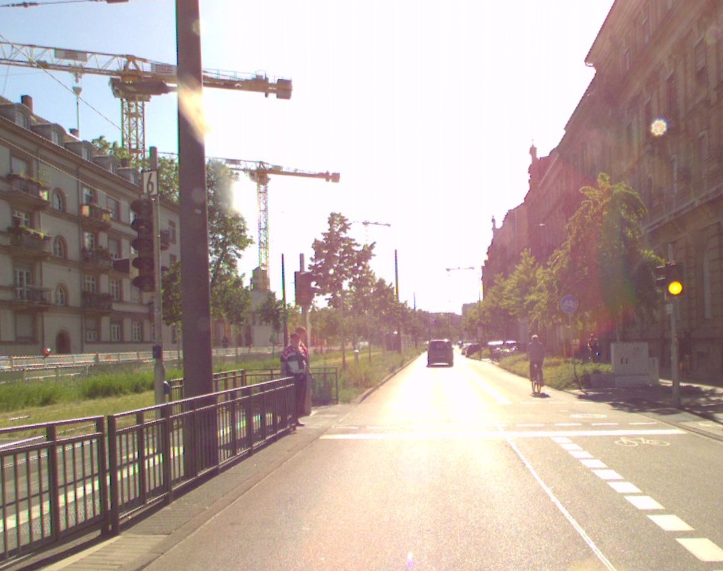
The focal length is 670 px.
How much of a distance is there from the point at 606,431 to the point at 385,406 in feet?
22.7

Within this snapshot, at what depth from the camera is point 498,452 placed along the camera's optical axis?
899cm

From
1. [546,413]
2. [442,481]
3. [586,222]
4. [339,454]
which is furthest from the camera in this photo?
[586,222]

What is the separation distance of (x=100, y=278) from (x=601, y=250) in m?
40.6

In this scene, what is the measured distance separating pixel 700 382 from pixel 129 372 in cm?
2405

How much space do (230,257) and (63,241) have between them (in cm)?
2707

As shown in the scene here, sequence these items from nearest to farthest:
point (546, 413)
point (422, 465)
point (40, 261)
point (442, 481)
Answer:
point (442, 481) → point (422, 465) → point (546, 413) → point (40, 261)

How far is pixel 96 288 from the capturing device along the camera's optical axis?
5216 cm

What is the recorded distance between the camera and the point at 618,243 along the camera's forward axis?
75.0ft

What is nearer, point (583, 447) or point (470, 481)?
point (470, 481)

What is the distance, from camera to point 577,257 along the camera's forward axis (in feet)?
78.2

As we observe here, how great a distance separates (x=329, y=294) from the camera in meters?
25.8

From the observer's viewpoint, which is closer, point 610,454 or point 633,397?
point 610,454

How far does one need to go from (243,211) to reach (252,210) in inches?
39.1

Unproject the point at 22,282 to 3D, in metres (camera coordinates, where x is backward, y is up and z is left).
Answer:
(-43.67, -0.01, 20.41)

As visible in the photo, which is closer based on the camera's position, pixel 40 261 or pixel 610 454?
pixel 610 454

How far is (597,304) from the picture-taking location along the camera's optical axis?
22.4 meters

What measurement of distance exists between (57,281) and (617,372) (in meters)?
38.3

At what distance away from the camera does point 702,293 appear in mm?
25932

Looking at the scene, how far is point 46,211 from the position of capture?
46.3 meters

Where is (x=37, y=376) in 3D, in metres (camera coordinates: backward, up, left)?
(-24.71, -3.24, 11.17)

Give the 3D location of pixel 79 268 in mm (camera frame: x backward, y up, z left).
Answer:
(-49691, 1006, 19394)

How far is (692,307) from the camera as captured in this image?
26.4 metres
